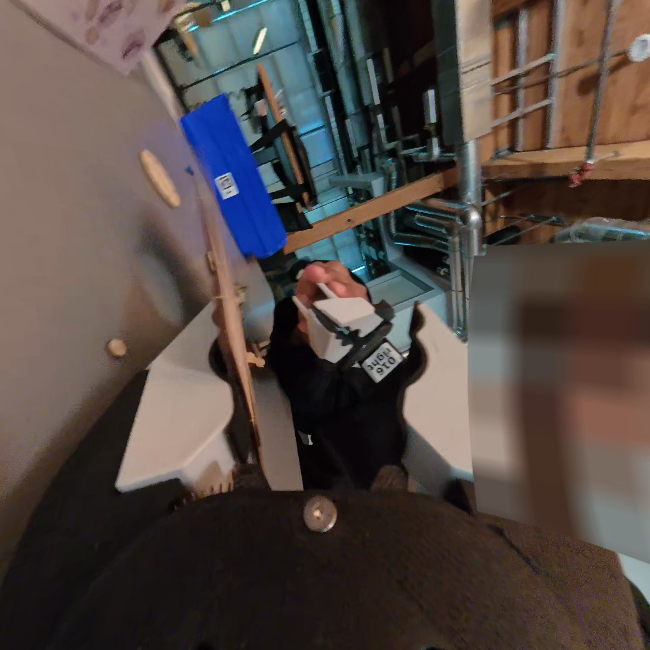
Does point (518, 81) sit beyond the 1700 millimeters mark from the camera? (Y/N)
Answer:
Y
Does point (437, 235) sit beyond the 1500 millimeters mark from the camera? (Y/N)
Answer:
Y
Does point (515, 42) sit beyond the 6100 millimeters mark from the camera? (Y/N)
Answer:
N
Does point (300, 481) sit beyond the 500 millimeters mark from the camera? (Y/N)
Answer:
N
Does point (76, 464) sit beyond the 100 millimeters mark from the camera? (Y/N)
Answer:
N
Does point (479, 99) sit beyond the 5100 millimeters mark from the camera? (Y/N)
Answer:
N
